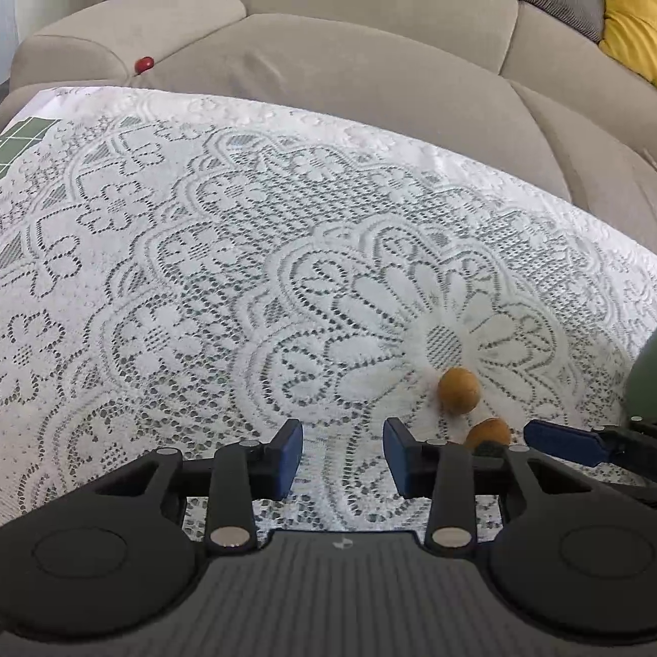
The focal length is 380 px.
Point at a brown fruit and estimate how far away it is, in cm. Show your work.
Pixel: (459, 388)
Edge pixels: (459, 367), (459, 414)
Span in the image = 414 - 367 = 47 px
Physical span: about 2.7 cm
Depth = focal length * physical span / span in the image = 380 * 2.7 / 47 = 21.8 cm
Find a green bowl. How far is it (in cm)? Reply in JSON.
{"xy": [656, 386], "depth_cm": 20.3}
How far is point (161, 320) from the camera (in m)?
0.208
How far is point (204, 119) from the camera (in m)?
0.335
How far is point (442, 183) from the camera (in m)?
0.352
